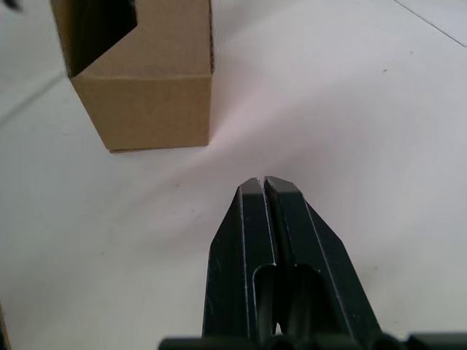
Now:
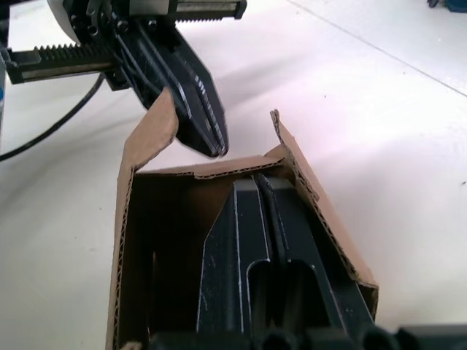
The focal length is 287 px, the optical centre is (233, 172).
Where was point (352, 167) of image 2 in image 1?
[292, 56]
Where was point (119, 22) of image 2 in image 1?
out of view
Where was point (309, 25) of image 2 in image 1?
out of view
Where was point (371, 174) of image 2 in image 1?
[308, 62]
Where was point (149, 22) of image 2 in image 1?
out of view
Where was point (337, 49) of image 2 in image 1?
out of view
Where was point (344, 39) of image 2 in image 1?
out of view
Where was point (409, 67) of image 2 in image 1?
out of view
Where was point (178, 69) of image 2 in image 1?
out of view
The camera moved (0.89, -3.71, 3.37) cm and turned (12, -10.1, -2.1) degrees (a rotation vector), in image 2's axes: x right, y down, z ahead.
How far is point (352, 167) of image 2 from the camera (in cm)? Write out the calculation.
Same point in image 1: (292, 56)
Lens distortion: small
With the camera's turn undone = (292, 56) rotated by (-12, 10.1, 2.1) degrees = (345, 120)
Disparity in y = 120 - 167 = -47 px
Pixels from centre = 120 - 172 = -52 px
Depth = (focal length * move down - pixels from centre * move ahead) / disparity = (287 * (-3.71) - (-52) * 3.37) / (-47) = (-1064.77 - (-175.24)) / (-47) = -889.53 / (-47) = 18.9 cm
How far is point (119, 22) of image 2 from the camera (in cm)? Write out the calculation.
Same point in image 1: out of view, so can't triangulate
Depth by eye: about 12.4 cm
